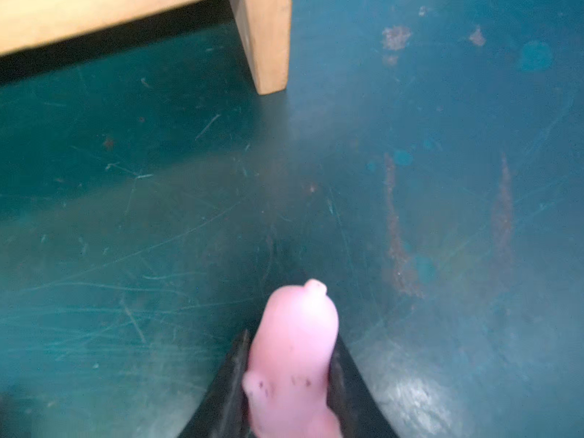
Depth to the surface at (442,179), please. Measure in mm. 113 millimeters.
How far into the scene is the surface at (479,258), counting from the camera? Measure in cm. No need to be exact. 11 centimeters.
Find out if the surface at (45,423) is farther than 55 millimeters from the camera Yes.
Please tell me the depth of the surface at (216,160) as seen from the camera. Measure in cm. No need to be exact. 11 centimeters.
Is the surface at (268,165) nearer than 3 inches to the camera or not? No.
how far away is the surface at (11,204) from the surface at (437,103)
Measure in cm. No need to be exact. 20 centimeters.
